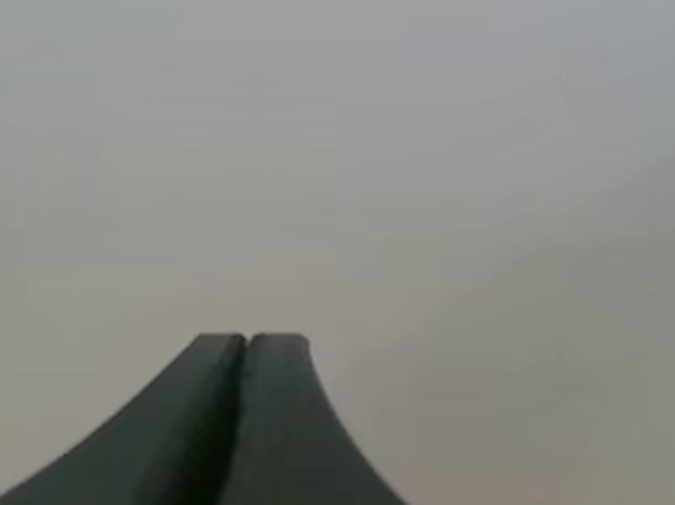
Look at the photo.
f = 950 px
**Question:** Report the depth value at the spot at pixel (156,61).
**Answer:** 490 millimeters

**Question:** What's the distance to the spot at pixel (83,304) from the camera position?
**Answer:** 537 millimeters

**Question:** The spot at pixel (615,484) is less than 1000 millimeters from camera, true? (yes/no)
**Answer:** yes

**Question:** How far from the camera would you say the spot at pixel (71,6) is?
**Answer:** 476 millimeters

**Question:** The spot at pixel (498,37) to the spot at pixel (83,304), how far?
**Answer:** 273 millimeters

